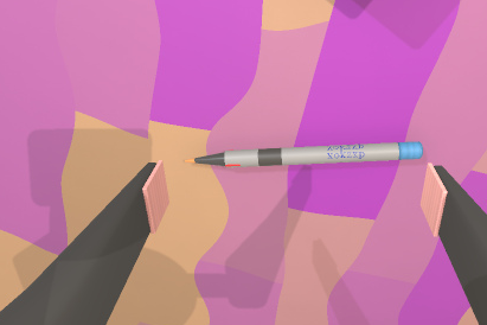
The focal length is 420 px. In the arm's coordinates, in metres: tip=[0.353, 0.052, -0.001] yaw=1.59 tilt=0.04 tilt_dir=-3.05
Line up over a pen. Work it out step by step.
Pen: pixel (313, 154)
Spot straight below the gripper: (296, 90)
Offset right in the picture ≈ 0.008 m
Offset up in the picture ≈ -0.032 m
Picture right, in the arm's axes = (cos(yaw), sin(yaw)) = (cos(1.59), sin(1.59)) = (-0.019, 1.000)
Picture up, in the arm's axes = (-sin(yaw), cos(yaw)) = (-1.000, -0.019)
Move = offset right · picture right + offset up · picture up = 0.008 · (-0.019, 1.000) + (-0.032) · (-1.000, -0.019) = (0.032, 0.009) m
Goal = tip + move = (0.353, 0.052) + (0.032, 0.009) = (0.385, 0.061) m
Length of the move = √(0.032² + 0.009²) = 0.033 m
Lined up before moving (within 0.02 m)? 0.033 ≥ 0.02, so no
